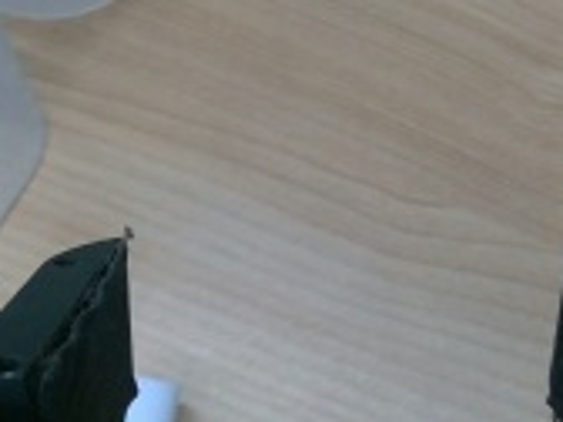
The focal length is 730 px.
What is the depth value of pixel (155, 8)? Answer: 0.254 meters
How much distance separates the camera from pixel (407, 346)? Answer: 0.202 meters
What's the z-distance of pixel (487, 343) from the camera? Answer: 0.202 meters
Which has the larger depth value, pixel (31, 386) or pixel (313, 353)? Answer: pixel (313, 353)
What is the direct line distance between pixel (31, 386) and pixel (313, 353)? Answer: 0.137 meters
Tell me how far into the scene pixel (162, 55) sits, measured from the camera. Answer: 0.245 meters
